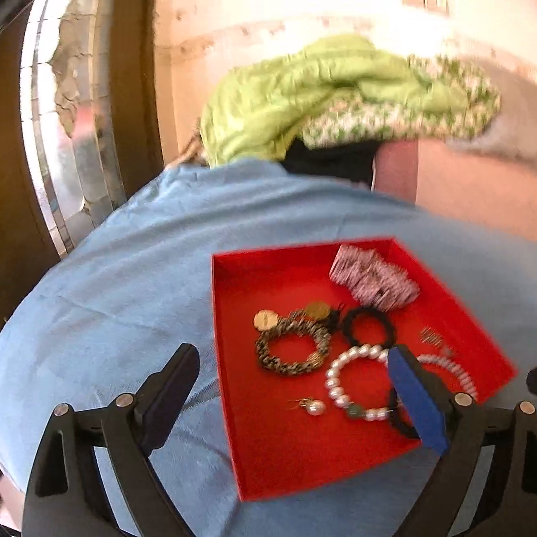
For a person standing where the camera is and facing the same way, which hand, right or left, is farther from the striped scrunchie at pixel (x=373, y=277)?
left
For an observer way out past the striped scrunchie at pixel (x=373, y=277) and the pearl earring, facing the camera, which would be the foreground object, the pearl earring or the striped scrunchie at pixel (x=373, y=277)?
the striped scrunchie
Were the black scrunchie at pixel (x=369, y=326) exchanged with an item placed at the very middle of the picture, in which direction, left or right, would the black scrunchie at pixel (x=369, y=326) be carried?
left
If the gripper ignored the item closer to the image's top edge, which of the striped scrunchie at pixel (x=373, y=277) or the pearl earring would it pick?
the pearl earring
